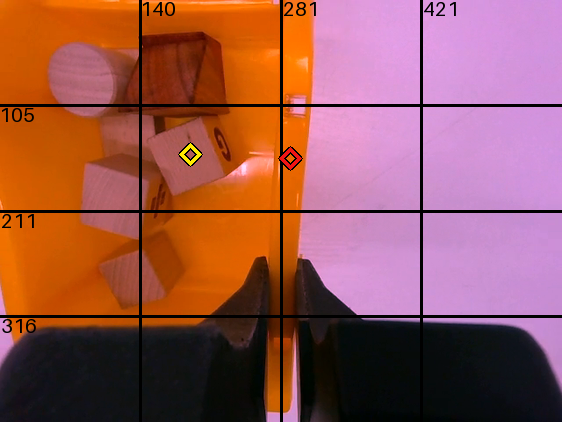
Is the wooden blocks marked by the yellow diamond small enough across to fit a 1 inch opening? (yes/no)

No.

